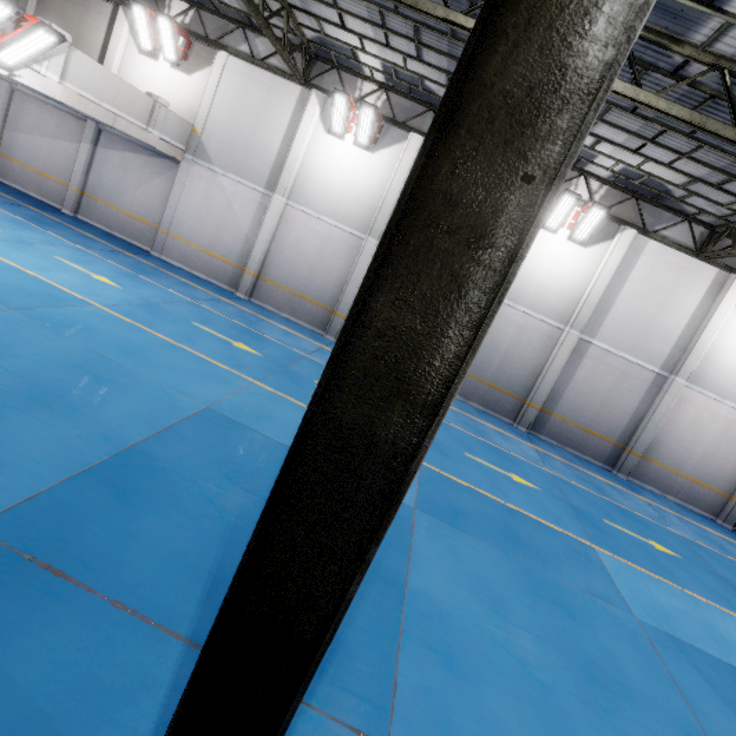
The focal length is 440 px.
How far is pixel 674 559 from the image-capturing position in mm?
10601

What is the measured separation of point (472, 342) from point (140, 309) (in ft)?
37.7

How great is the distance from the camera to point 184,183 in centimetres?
1711

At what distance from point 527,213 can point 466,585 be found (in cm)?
606

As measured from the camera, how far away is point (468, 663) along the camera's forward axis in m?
4.90

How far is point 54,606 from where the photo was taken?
3662 millimetres

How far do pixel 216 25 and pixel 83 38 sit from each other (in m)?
5.51

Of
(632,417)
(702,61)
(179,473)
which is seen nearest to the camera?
(179,473)

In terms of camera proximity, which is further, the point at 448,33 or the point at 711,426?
the point at 711,426

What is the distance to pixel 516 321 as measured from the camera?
1606 centimetres

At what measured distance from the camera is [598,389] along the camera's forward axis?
52.6ft

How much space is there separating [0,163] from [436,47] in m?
18.3

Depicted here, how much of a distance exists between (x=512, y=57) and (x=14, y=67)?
1351 centimetres

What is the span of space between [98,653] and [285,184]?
15663mm

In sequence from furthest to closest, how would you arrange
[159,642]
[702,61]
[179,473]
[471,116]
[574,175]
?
[574,175] > [702,61] > [179,473] > [159,642] > [471,116]

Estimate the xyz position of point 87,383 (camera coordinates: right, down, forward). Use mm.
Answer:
(-4281, 231, 6918)

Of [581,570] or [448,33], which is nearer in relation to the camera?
[581,570]

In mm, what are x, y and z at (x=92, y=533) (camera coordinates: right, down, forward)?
(-2681, 1603, 4445)

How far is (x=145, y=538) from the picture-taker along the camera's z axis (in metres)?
4.65

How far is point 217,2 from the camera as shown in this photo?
583 inches

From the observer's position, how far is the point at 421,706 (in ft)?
13.7

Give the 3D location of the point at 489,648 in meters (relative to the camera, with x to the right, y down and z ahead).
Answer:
(1.43, 3.27, 5.25)

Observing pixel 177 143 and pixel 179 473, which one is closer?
pixel 179 473
